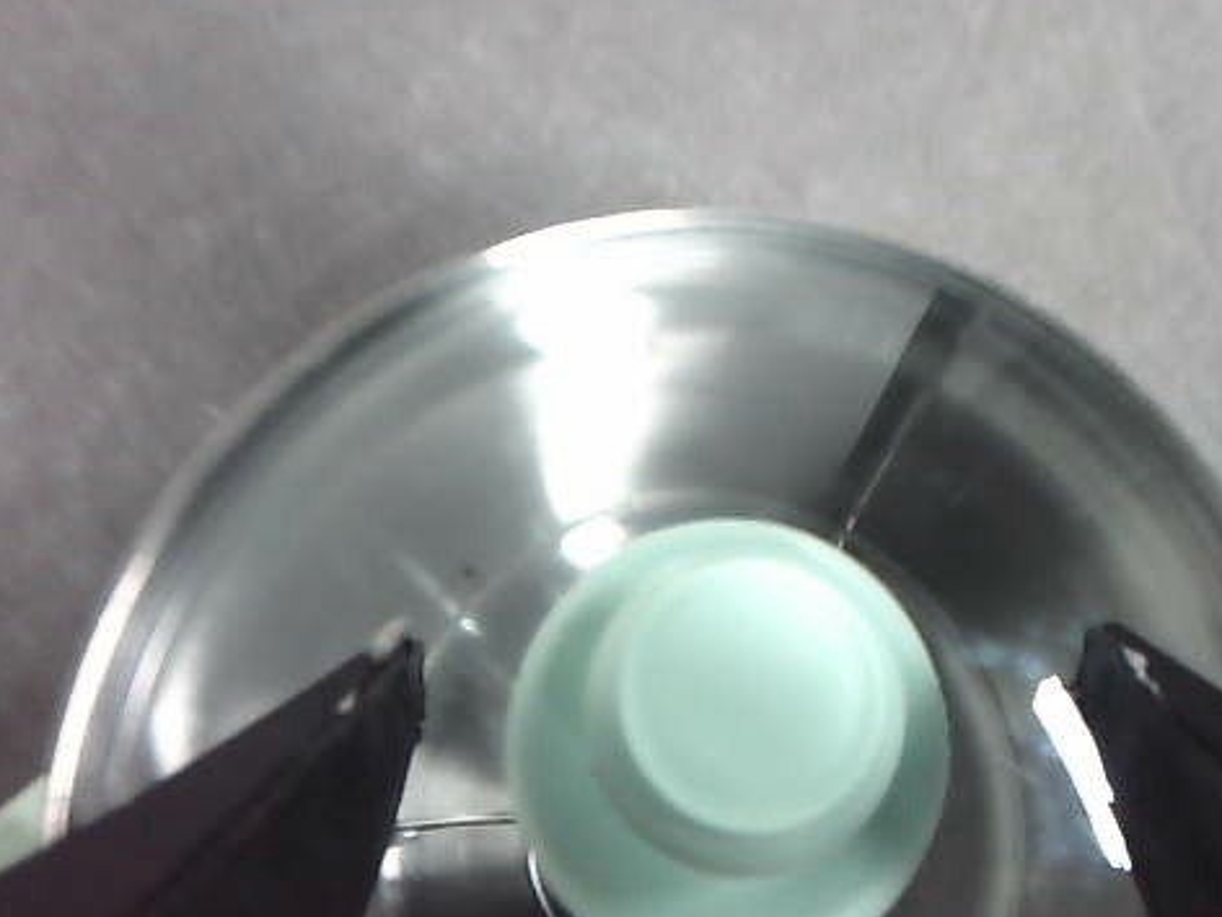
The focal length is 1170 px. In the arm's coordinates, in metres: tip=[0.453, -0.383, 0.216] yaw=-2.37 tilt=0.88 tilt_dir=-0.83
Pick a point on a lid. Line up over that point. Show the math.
Lid: at (731, 736)
Where the gripper would land: (764, 667)
Gap right in the image ≈ -0.004 m
Gap up in the image ≈ -0.010 m
Image right, in the arm's axes = (cos(yaw), sin(yaw)) = (cos(-2.37), sin(-2.37)) = (-0.717, -0.697)
Image up, in the arm's axes = (-sin(yaw), cos(yaw)) = (0.697, -0.717)
Move = gap right * image right + gap up * image up = -0.004 * (-0.717, -0.697) + (-0.010) * (0.697, -0.717) = (-0.004, 0.010) m
New position = tip + move = (0.453, -0.383) + (-0.004, 0.010) = (0.449, -0.373) m
Length of the move = sqrt((-0.004)^2 + 0.010^2) = 0.011 m
Lined up to begin with (within 0.02 m)? 0.011 < 0.02, so yes
